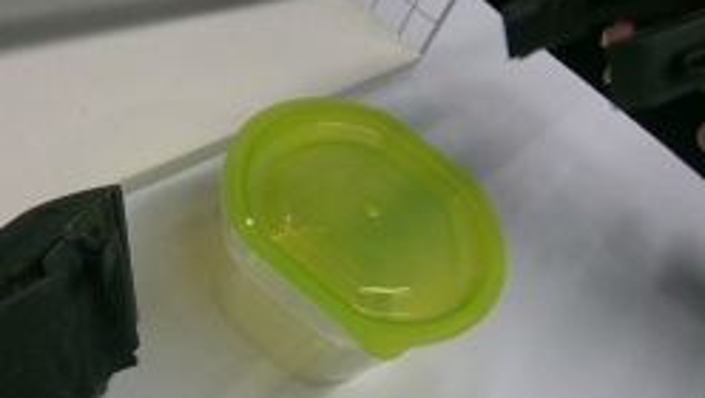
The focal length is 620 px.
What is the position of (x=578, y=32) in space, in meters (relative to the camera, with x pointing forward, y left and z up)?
(0.270, -0.101, 0.074)

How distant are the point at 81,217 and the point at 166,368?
0.144 m

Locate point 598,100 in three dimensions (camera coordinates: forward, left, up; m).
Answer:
(0.519, -0.211, 0.084)

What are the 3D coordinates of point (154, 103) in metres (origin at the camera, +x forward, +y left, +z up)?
(0.272, 0.086, 0.042)

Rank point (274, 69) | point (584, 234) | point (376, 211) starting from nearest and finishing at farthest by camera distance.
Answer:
point (376, 211), point (274, 69), point (584, 234)

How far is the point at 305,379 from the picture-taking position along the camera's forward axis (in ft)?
0.753

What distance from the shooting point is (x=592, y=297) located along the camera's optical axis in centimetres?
33.5

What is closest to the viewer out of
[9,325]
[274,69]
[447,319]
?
[9,325]

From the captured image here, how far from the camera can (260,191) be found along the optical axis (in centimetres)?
20.2

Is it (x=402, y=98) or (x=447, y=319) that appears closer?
(x=447, y=319)

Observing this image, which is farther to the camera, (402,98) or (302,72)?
(402,98)

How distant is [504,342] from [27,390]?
245 mm

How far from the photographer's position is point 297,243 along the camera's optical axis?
20.1 cm

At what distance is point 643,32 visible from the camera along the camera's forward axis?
19.2 cm

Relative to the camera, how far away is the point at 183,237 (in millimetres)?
249

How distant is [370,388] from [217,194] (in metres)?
0.105

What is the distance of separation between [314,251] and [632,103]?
0.377 feet

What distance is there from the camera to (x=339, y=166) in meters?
0.232

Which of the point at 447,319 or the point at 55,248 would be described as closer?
the point at 55,248

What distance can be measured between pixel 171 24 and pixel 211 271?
0.140 metres

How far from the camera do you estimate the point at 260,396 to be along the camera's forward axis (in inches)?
8.59

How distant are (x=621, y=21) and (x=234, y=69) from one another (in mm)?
184

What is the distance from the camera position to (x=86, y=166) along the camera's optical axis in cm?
23.5
